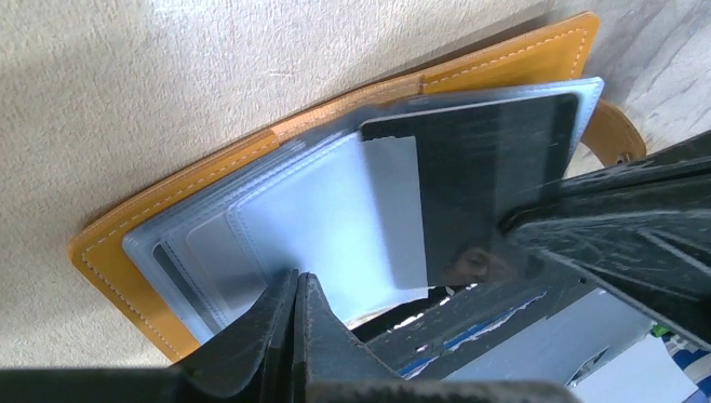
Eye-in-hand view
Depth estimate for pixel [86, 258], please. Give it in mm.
107 millimetres
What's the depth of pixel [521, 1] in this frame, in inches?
6 inches
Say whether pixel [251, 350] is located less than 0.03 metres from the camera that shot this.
no
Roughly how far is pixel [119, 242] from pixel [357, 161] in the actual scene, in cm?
6 centimetres
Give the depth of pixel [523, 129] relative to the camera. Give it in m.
0.13 metres
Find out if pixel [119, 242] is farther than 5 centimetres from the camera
yes
